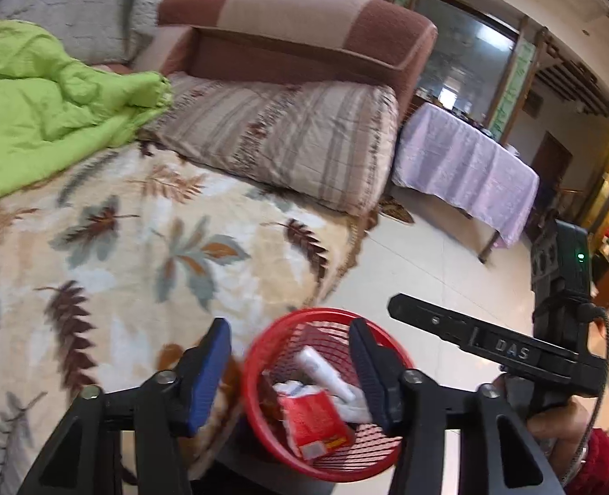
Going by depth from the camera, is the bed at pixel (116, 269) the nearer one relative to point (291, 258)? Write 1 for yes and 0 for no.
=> 1
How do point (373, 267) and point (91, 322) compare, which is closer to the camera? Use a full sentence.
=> Looking at point (373, 267) and point (91, 322), the camera sits closer to point (91, 322).
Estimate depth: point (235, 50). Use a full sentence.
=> The range from the camera to point (235, 50) is 65.6 cm.
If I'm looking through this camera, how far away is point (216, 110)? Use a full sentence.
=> The depth of point (216, 110) is 56.9 cm.
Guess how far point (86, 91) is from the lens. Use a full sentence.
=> In this image, the depth of point (86, 91) is roughly 39.4 cm.
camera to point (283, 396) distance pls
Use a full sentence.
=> The camera depth at point (283, 396) is 28.0 cm.
